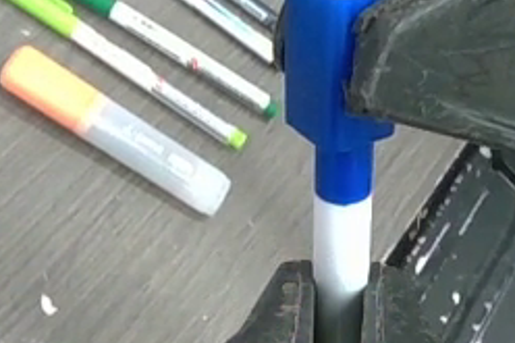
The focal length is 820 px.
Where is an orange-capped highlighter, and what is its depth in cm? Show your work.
Location: (48, 88)
Edges: (6, 60), (224, 199)
Apparent span = √((224 − 6)² + (199 − 60)²) = 259 px
Physical span ≈ 11.9 cm
Depth = focal length × physical span ÷ apparent span = 820 × 11.9 ÷ 259 = 37.7 cm
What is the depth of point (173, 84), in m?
0.42
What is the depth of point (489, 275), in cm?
48.3
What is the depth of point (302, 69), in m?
0.11
